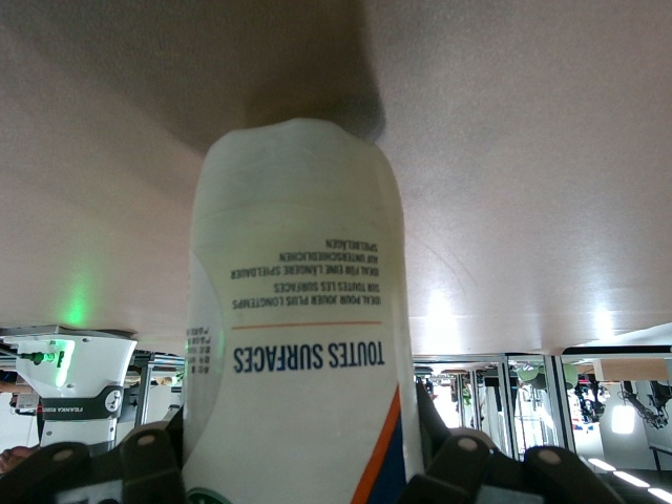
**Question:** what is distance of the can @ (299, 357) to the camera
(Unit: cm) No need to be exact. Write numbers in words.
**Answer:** eleven centimetres

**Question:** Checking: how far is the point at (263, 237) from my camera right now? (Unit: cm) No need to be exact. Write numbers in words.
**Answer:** eleven centimetres

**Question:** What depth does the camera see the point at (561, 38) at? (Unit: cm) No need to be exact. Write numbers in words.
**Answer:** eleven centimetres

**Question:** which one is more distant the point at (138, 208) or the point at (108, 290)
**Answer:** the point at (108, 290)

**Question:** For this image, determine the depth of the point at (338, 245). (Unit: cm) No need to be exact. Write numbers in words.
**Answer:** eleven centimetres

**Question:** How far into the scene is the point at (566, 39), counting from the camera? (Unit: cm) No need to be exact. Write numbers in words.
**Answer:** eleven centimetres

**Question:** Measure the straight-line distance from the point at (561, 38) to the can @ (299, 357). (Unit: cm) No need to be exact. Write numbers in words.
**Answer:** eleven centimetres

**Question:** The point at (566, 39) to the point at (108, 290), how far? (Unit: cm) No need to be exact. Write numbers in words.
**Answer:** forty-two centimetres

